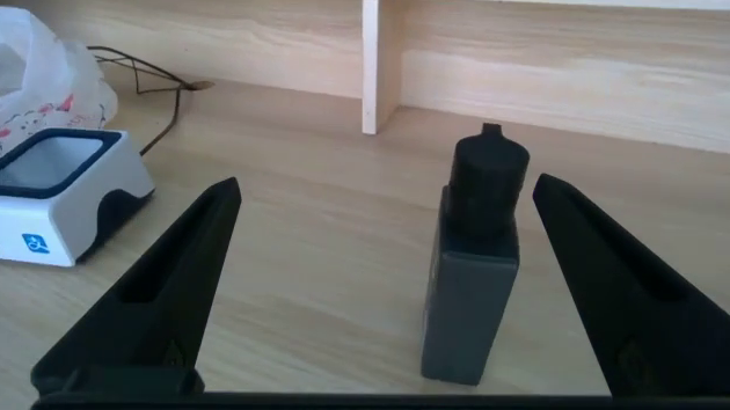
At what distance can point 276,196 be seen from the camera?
0.374 metres

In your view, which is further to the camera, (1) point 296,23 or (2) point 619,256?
(1) point 296,23

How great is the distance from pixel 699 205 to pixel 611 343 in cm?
37.1

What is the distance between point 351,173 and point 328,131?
10.8 cm

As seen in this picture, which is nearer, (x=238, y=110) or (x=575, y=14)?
(x=575, y=14)

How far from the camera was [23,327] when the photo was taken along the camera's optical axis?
25.1 centimetres

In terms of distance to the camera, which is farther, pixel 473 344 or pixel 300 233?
pixel 300 233

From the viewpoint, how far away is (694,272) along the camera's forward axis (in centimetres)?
28.8

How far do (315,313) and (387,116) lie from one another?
0.317 metres

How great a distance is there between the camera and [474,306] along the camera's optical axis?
17.8 centimetres

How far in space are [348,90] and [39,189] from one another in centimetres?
40.7

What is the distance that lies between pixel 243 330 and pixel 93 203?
169mm

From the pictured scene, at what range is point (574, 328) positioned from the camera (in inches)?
9.77

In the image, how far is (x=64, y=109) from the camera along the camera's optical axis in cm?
43.1

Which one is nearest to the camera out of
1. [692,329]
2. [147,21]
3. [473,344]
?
[692,329]

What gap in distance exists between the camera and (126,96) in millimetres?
596

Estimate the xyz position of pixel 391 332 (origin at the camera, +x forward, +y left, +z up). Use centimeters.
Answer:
(24.8, -1.7, -8.4)

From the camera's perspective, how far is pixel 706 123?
0.423 m

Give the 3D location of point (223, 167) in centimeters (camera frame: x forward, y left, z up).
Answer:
(42.0, 15.8, 4.2)

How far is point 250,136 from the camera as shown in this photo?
0.480 m

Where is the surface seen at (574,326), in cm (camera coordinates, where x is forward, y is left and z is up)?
(25.0, -13.8, -8.0)

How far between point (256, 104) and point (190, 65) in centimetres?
20.9

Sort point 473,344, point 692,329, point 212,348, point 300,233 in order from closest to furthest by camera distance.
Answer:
1. point 692,329
2. point 473,344
3. point 212,348
4. point 300,233
